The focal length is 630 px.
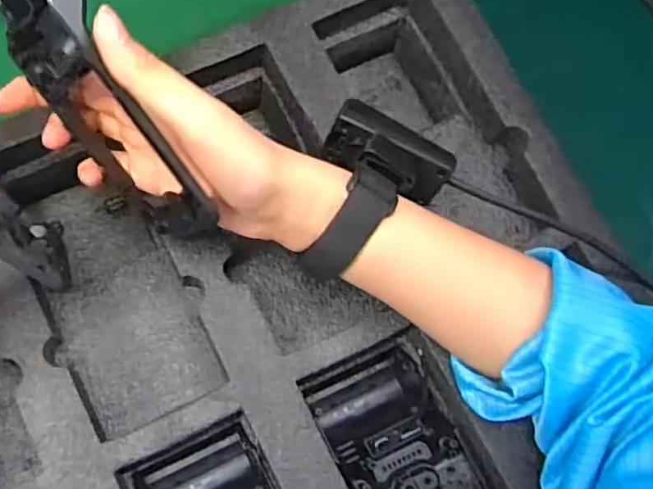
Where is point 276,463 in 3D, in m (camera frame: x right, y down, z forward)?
(-0.029, 0.125, 0.348)

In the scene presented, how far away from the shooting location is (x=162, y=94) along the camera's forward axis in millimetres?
276

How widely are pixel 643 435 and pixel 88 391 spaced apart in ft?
0.980

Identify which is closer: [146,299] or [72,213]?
[146,299]

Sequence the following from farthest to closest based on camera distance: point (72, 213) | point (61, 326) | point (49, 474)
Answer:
point (72, 213) → point (61, 326) → point (49, 474)

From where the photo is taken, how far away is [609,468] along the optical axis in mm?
318

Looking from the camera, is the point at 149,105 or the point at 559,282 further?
the point at 559,282

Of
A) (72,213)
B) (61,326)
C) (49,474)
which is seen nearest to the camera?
(49,474)

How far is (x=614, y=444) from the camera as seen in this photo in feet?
1.061

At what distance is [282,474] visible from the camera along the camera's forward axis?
1.135ft

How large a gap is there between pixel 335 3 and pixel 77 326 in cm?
27.3

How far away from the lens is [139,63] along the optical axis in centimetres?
27.0

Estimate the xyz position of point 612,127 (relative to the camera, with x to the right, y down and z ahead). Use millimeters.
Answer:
(253, -102, 624)

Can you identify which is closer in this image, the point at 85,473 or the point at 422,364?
the point at 85,473

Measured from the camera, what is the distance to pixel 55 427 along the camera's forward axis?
33.0 cm

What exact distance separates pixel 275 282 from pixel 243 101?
140 millimetres

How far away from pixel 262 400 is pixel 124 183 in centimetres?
14.7

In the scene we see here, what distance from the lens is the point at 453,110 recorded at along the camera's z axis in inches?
18.70

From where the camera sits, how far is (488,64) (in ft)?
1.467

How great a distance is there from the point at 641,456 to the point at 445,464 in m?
0.108

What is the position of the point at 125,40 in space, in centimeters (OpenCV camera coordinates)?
(-8.5, -8.5, 26.6)

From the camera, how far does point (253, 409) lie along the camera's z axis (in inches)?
13.98
